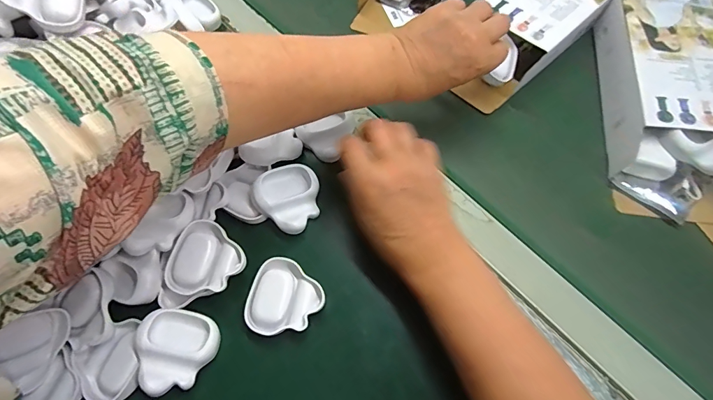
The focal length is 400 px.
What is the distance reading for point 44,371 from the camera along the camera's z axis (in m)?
0.323

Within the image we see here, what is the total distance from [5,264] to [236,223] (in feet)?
0.635

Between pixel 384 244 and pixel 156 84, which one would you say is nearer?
pixel 156 84

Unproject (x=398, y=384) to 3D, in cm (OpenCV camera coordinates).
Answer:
(3.3, 14.3, 31.2)

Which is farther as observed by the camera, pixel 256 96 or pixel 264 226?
pixel 264 226

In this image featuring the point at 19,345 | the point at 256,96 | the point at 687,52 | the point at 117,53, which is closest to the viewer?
the point at 117,53

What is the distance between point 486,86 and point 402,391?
317 millimetres

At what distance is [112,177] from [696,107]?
46.8 cm

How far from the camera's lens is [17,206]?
0.188 metres

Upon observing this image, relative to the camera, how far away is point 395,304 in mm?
339

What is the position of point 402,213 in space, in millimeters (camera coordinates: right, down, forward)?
(35, 11, 306)

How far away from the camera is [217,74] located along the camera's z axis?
0.256 m

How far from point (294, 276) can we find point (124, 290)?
0.153 m

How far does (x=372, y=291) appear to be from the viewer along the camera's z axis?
348 millimetres

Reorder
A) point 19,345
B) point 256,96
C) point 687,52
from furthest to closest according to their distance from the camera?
1. point 687,52
2. point 19,345
3. point 256,96

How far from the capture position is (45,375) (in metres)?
0.322

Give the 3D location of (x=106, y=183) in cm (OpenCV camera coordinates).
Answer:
(-14.1, -0.9, 22.6)

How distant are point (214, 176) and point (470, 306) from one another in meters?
0.252

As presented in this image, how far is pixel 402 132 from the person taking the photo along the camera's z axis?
12.79 inches

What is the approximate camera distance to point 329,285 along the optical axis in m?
0.351

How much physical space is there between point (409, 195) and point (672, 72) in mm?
293

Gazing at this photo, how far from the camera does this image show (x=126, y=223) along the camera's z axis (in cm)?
25.2

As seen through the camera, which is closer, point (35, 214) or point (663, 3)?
point (35, 214)
